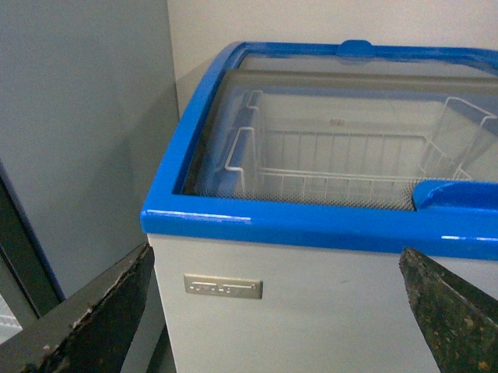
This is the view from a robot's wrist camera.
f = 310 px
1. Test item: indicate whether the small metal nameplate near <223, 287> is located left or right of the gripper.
left
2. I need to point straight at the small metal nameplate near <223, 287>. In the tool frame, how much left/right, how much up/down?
3.1 cm left / 14.6 cm down
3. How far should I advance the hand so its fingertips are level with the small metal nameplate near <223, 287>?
12.2 cm
